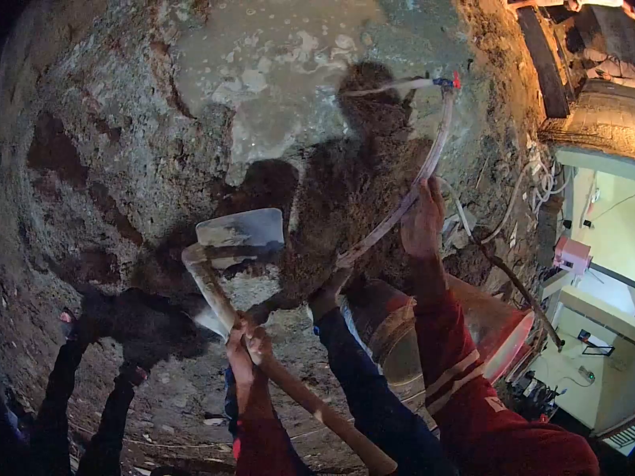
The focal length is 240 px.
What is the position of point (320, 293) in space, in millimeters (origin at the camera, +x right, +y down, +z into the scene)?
(8, 188, 804)

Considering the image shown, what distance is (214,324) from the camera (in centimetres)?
68.0

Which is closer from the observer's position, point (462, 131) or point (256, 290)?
point (256, 290)

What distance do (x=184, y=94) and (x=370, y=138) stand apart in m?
0.617

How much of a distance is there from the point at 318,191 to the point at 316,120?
0.283m

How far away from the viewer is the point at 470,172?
1.048 metres

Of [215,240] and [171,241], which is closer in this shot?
[215,240]

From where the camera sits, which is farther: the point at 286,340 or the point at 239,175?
the point at 286,340

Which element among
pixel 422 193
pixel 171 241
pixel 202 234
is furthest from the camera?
pixel 171 241

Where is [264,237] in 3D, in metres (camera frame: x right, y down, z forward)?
(-0.126, -0.001, 0.568)

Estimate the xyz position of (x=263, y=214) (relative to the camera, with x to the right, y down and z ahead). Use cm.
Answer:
(-11.6, -5.1, 51.8)

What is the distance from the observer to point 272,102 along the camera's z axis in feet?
2.318

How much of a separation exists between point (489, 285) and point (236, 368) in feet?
5.778

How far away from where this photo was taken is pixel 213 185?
0.662 m

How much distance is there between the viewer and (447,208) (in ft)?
3.416

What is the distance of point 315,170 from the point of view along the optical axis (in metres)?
0.716

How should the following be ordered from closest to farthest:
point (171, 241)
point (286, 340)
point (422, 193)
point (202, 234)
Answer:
point (422, 193)
point (202, 234)
point (171, 241)
point (286, 340)

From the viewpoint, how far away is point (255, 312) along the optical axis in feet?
2.564

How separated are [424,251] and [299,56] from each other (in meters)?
0.764

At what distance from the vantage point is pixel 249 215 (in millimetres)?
508

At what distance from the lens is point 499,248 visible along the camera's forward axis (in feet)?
4.252

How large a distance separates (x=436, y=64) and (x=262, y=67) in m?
0.641

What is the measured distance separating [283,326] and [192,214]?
569mm
